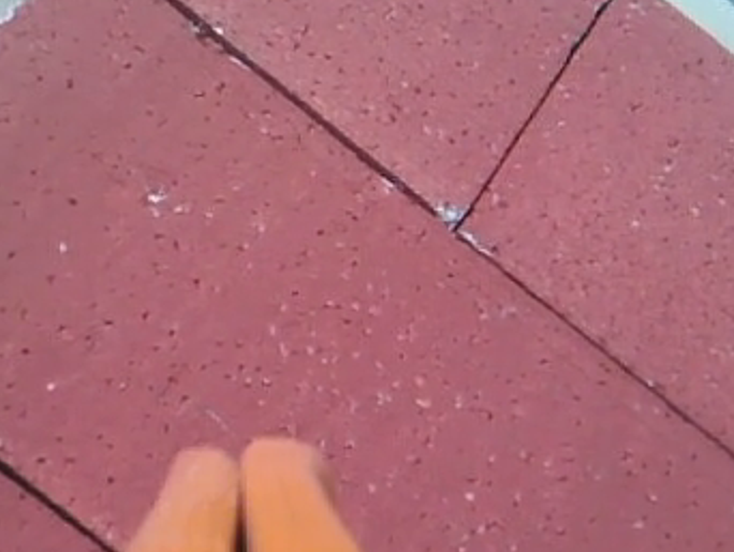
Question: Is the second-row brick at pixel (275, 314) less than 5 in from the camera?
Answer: no

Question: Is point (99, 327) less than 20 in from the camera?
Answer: yes

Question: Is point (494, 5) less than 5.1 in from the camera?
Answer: no

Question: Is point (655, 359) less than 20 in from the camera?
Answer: yes

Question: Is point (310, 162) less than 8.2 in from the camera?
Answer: no

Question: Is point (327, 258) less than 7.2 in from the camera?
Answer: no

